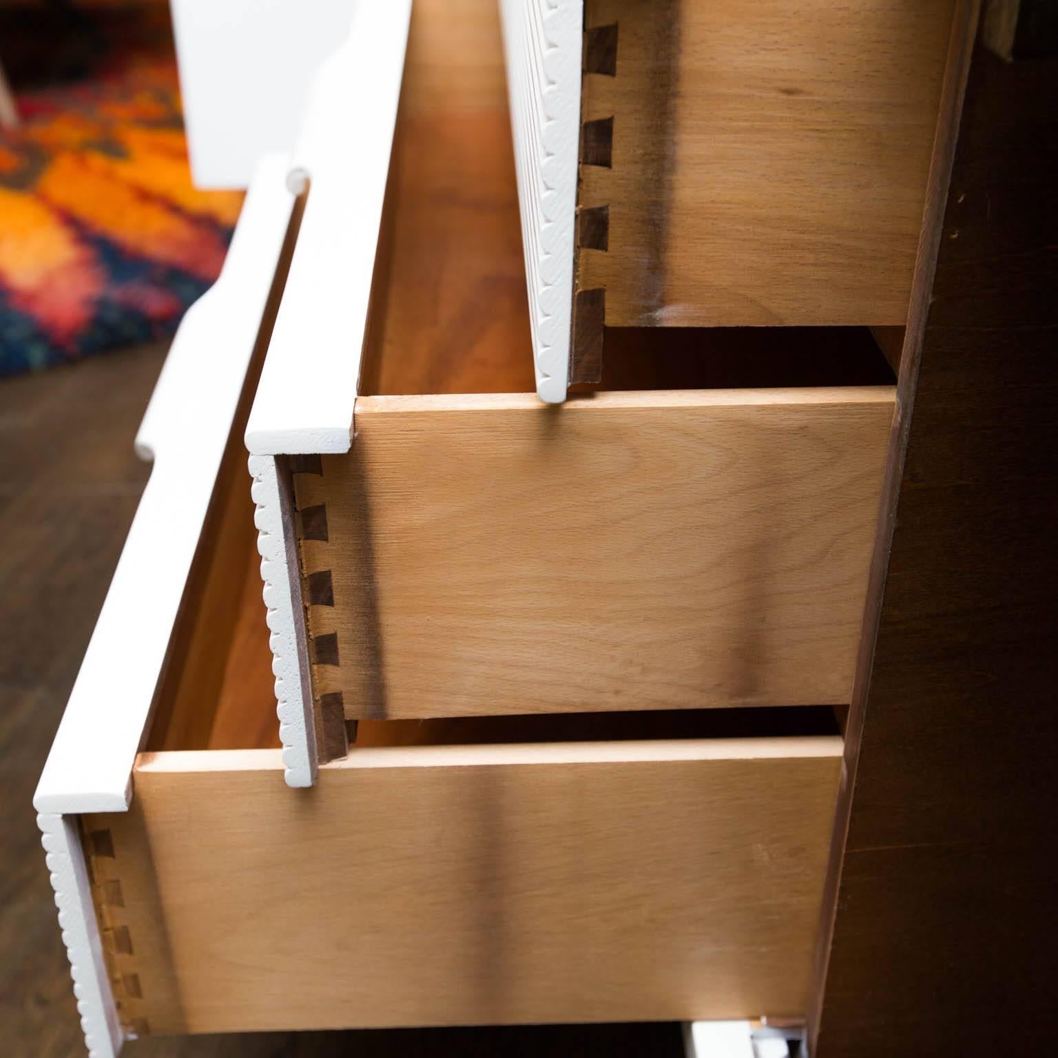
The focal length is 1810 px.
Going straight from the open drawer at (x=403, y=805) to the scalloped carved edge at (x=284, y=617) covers 0.125 m.
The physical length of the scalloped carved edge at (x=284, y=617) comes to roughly 0.146 m.
